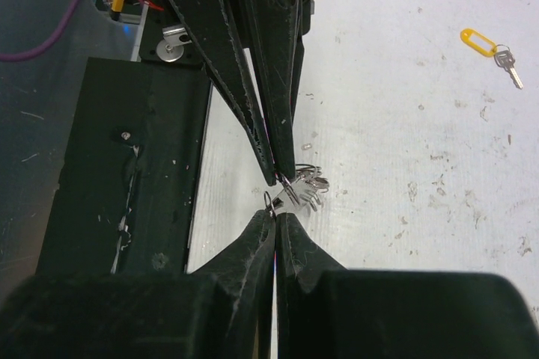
**If I wanted my jaws lined up with the yellow tag @ (474, 39), how far would I slide sideways?**
Right: 9.7 inches

**would 5 inches of forward travel leave the gripper short of the silver key @ (504, 60)**
Yes

**Relative to where the hand is now, is the silver key @ (504, 60) left or right?**
Right

**Range to the yellow tag @ (474, 39)?**
Approx. 16.0 inches

